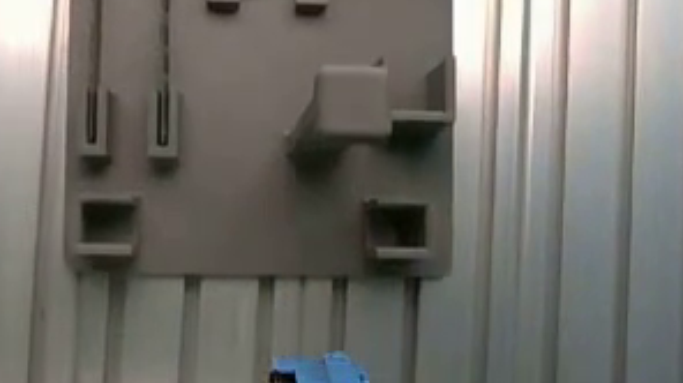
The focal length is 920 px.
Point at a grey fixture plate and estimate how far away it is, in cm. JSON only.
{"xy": [215, 201], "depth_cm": 48.7}
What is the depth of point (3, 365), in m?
0.483
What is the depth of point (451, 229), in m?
0.499
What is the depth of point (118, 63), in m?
0.485
